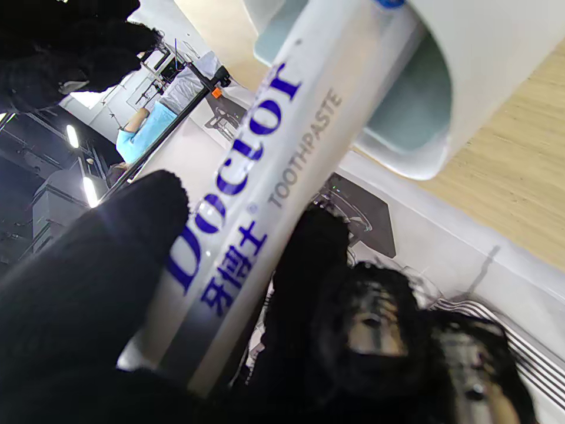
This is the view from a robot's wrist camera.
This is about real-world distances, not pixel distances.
[INFO] direct distance point [284, 166]–point [29, 213]: 482 cm
[INFO] direct distance point [292, 300]–point [479, 242]: 44 cm
[INFO] direct distance point [517, 96]–point [163, 141]: 90 cm
[INFO] depth order point [29, 213] vs point [391, 121] - farther: Point [29, 213]
[INFO] estimated depth of point [163, 141]: 95 cm
[INFO] point [284, 166] z distance from camera: 7 cm
[INFO] closer one (point [479, 242], point [517, 96]): Point [517, 96]
